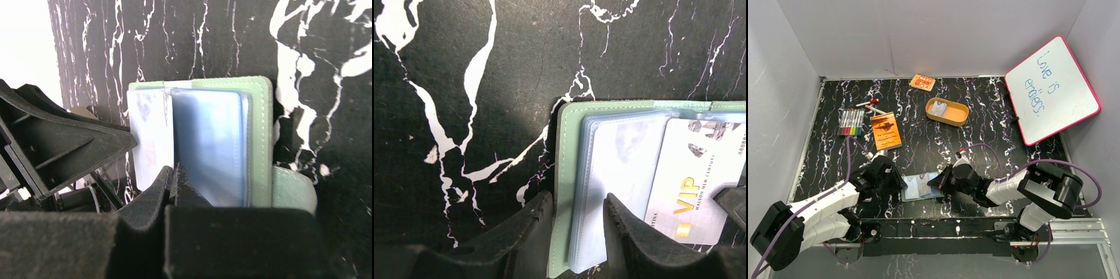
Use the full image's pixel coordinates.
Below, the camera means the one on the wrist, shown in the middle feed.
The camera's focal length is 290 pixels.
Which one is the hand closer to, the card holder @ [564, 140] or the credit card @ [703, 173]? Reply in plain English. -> the card holder
